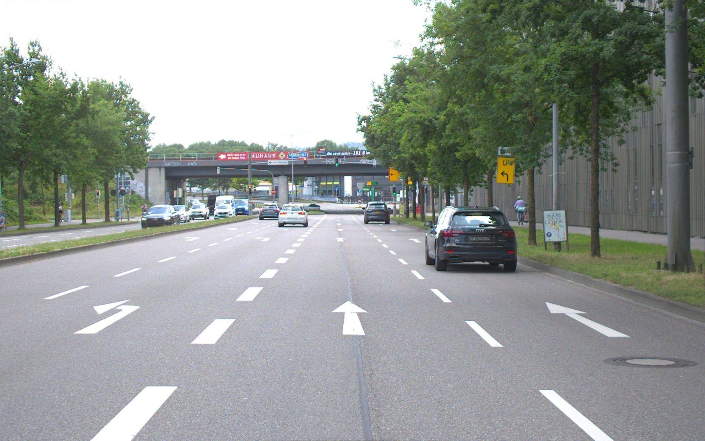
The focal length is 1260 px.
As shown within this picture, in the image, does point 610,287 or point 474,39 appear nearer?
point 610,287

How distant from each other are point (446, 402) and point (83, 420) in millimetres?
2738

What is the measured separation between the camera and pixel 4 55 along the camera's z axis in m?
70.4

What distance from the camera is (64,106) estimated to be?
77.7 metres

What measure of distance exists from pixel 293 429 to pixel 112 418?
4.23 ft

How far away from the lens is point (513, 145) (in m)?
42.5

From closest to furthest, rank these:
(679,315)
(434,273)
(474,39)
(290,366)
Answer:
(290,366), (679,315), (434,273), (474,39)

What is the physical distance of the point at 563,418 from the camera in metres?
8.89

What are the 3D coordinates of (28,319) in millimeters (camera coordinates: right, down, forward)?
(-3976, 1268, 15556)

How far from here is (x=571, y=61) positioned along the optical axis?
27.6m

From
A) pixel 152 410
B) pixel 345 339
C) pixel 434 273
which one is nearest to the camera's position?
pixel 152 410

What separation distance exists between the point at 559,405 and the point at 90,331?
6.52 metres

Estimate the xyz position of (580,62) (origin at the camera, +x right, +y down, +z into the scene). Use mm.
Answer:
(5049, -3349, 27591)

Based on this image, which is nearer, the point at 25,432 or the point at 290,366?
the point at 25,432

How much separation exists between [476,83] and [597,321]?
25.4 m

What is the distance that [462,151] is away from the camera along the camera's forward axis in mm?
60391

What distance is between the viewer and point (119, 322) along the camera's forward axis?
50.3ft

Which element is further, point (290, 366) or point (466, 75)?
point (466, 75)

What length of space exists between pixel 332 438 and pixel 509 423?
134 cm

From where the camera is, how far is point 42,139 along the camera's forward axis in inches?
3071

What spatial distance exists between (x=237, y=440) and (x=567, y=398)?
9.94ft

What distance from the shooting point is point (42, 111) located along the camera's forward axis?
77377mm

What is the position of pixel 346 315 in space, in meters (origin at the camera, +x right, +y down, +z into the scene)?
(-0.05, 1.30, 16.58)
